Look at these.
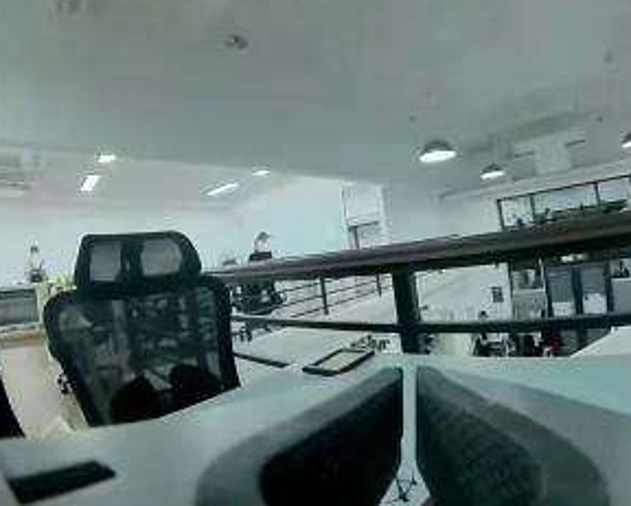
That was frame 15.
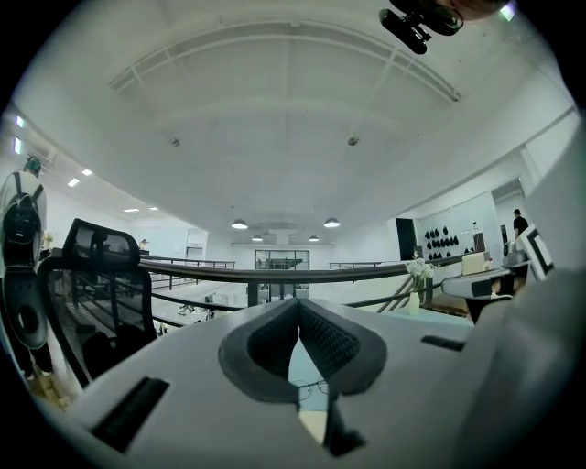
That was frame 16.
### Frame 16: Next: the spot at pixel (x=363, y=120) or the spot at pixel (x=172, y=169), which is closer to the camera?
the spot at pixel (x=363, y=120)

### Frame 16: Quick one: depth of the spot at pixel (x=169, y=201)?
8.3 feet

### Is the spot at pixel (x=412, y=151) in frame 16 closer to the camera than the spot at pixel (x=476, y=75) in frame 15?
yes

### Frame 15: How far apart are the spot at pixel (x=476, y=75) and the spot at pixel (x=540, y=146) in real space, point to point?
6.8 feet

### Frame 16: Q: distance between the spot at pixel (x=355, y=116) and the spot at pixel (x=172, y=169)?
12.6 feet

